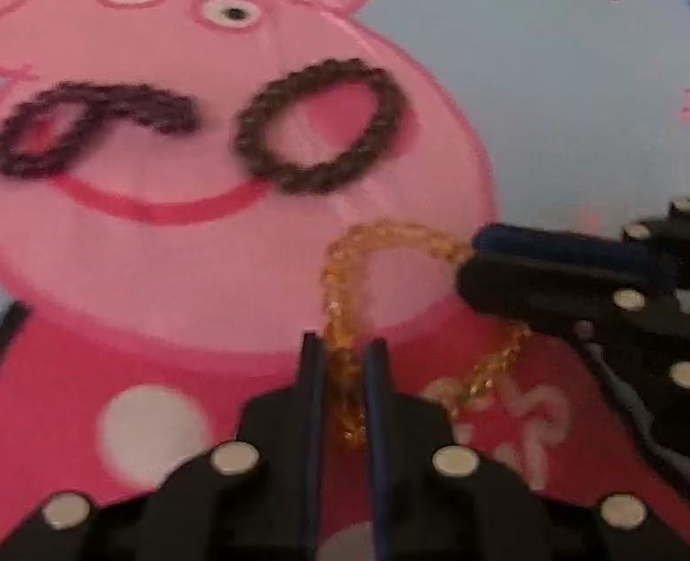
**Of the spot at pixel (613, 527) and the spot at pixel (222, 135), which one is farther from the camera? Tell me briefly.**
Looks like the spot at pixel (222, 135).

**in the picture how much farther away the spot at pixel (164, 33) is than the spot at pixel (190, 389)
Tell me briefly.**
The gap is 2.5 in.

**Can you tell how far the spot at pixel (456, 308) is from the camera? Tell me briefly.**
Looks like 5.9 in.

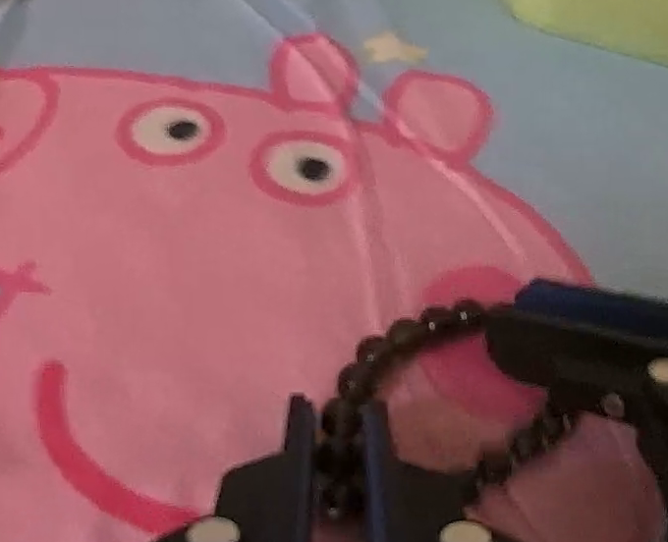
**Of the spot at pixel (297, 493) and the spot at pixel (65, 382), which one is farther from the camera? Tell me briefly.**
Looks like the spot at pixel (65, 382).

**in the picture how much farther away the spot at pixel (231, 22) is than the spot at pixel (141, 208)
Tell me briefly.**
The gap is 2.9 in.

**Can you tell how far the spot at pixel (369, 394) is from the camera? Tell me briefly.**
Looks like 5.2 in.

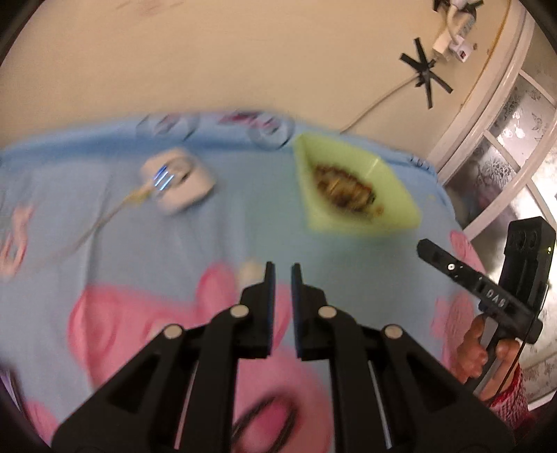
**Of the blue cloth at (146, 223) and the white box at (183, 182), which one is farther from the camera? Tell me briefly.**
Looks like the white box.

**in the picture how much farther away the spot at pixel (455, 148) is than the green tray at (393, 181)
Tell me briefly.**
The gap is 6.5 in.

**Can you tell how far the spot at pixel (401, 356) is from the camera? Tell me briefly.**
Looks like 2.0 in.

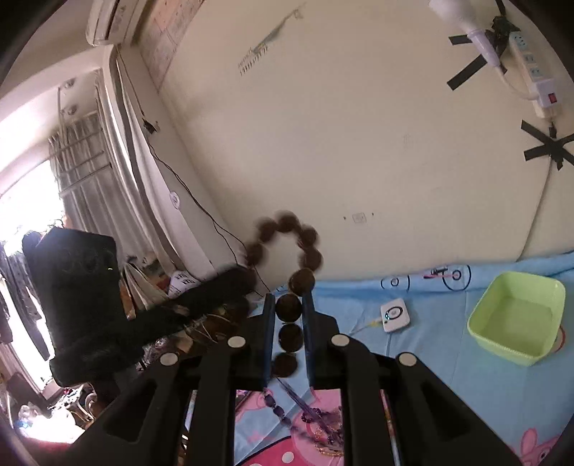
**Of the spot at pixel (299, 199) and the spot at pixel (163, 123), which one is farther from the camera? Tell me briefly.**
Looks like the spot at pixel (163, 123).

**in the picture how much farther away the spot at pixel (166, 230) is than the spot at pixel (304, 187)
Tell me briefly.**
The gap is 16.7 in.

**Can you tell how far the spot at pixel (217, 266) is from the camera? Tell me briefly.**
Looks like 33.1 in.

